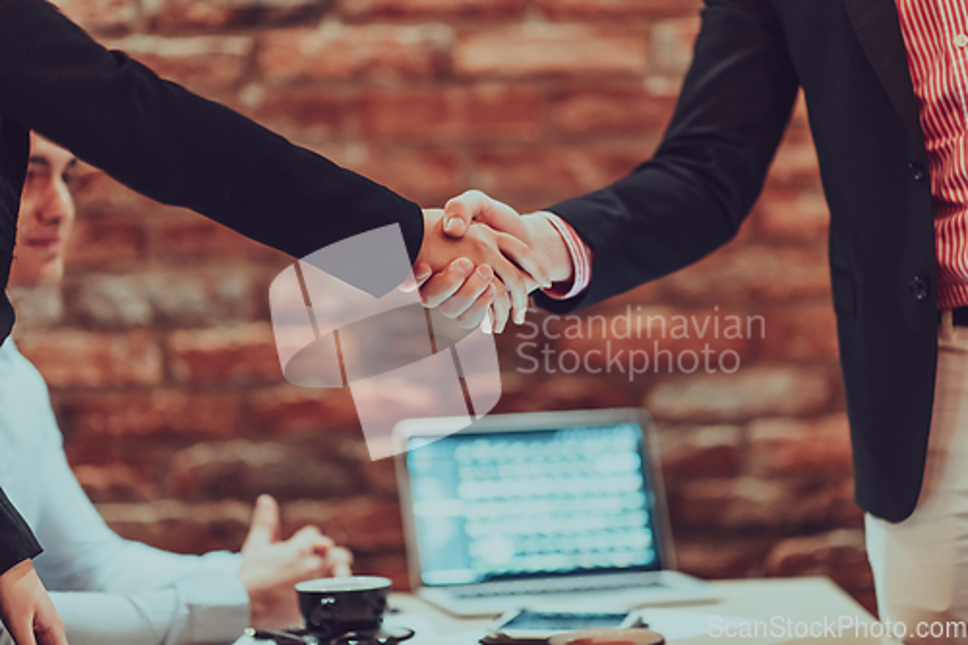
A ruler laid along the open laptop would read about 0.38 meters.
